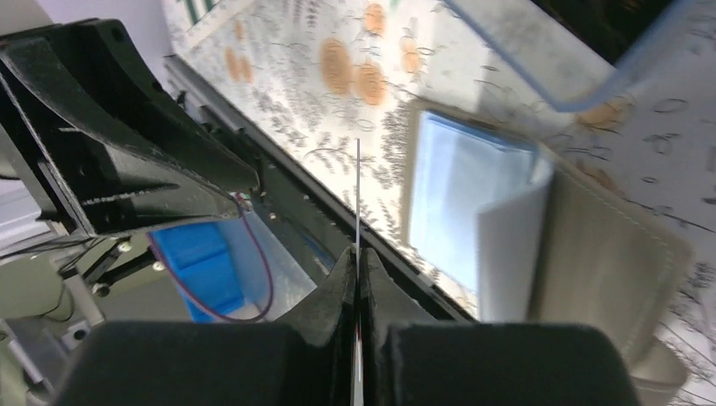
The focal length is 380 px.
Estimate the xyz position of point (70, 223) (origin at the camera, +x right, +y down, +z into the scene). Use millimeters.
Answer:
(-158, 11, 206)

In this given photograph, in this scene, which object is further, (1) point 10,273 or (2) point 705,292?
(1) point 10,273

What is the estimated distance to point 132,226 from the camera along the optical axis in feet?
0.693

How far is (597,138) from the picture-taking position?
5.86 inches

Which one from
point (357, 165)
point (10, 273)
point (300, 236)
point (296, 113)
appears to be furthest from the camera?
point (10, 273)

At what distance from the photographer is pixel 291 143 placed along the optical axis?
38.3 cm

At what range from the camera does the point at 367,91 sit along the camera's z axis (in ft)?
0.839

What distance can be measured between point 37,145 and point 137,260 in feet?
4.517

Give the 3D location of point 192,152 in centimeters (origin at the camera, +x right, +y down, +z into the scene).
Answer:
(-9.9, -3.0, 22.4)

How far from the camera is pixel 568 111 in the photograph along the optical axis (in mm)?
154

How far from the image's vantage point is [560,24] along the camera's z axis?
14.6 cm

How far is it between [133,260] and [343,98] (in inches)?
54.64

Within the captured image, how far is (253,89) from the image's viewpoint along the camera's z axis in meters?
0.413

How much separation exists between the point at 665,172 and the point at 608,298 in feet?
0.171

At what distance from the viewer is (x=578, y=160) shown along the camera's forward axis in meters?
0.158

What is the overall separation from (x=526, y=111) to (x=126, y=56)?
21.7 centimetres

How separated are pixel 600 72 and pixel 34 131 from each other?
24.7 centimetres

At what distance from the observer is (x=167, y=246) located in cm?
78.0

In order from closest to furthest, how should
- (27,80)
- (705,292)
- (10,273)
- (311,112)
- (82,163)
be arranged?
(705,292), (27,80), (82,163), (311,112), (10,273)

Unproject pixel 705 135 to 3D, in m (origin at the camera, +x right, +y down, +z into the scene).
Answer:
(0.114, -0.022, 0.122)

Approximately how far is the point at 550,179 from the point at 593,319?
6.1 centimetres

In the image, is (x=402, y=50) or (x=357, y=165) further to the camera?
(x=357, y=165)

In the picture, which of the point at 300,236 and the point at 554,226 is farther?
the point at 300,236
